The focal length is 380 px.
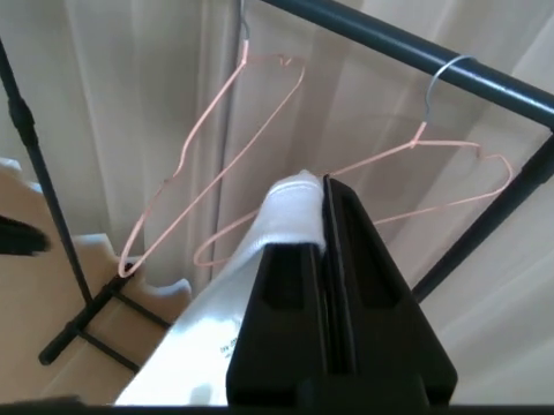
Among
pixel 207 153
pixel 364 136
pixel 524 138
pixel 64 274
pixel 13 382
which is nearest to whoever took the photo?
pixel 524 138

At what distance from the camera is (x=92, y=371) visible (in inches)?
47.44

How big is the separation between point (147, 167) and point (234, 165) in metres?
0.305

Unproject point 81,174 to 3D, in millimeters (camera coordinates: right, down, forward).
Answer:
(-638, -108, 1244)

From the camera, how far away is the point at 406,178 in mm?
707

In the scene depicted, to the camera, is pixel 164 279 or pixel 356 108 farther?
pixel 164 279

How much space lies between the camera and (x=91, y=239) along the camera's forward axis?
1.512 m

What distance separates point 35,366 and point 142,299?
1.215 feet

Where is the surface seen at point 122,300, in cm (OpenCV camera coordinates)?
(-55.2, 33.4, 136.5)

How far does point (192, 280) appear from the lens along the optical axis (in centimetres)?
133.9

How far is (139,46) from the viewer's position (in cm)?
77.1

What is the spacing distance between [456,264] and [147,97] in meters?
0.726

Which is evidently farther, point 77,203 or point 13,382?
point 77,203

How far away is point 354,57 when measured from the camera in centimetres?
59.9

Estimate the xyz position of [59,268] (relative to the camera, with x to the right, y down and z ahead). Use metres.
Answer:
(-0.804, 0.224, 1.409)

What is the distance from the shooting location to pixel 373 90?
625mm

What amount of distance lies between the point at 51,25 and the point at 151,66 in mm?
281

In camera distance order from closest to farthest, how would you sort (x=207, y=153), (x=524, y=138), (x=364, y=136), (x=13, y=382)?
(x=524, y=138), (x=364, y=136), (x=207, y=153), (x=13, y=382)

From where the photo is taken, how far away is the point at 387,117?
0.648m

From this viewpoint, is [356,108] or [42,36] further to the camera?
[42,36]

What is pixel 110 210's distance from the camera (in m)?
1.299

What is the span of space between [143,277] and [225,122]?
0.887m

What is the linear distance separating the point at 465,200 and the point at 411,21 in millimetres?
326
